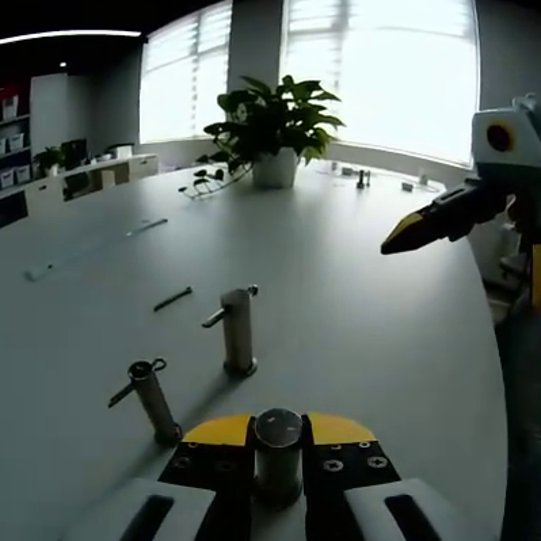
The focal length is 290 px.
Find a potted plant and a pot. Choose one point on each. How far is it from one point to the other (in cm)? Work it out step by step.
Potted plant: at (271, 129), depth ~ 71.6 cm
Pot: at (274, 172), depth ~ 79.3 cm
Gap across the image ~ 10.7 cm
Depth gap = 79.3 - 71.6 = 7.7 cm
Straight-line distance = sqrt(gap across the image**2 + depth gap**2) = sqrt(10.7**2 + 7.7**2) = 13.2 cm
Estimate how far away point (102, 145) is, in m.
4.033
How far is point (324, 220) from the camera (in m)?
0.558
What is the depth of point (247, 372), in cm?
20.9
